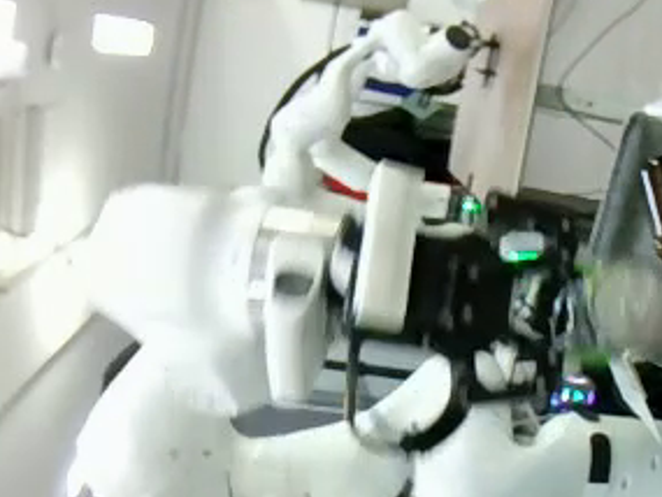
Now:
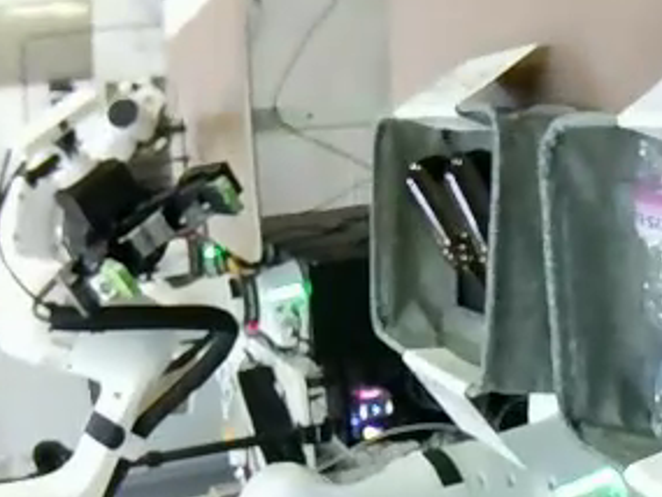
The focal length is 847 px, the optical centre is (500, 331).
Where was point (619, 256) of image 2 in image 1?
out of view
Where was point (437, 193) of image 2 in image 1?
out of view
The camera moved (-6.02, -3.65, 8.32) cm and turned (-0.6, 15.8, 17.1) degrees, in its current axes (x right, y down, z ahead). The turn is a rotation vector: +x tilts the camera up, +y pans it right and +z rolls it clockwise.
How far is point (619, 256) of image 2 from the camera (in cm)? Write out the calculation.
Match in image 1: out of view, so can't triangulate
Depth by eye ~ 56.5 cm
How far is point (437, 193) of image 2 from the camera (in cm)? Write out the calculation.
Match in image 1: out of view, so can't triangulate
Depth by eye ~ 78.7 cm
